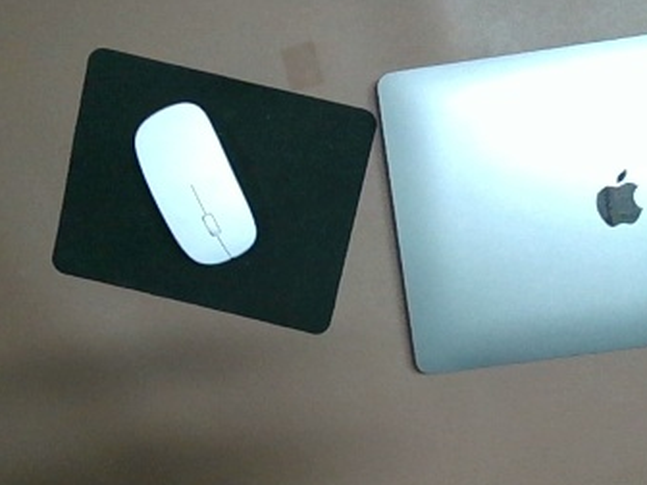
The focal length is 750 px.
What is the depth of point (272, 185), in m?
0.521
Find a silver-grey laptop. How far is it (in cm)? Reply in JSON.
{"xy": [599, 197], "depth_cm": 50.7}
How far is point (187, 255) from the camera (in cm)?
53.1
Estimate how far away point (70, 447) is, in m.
0.558
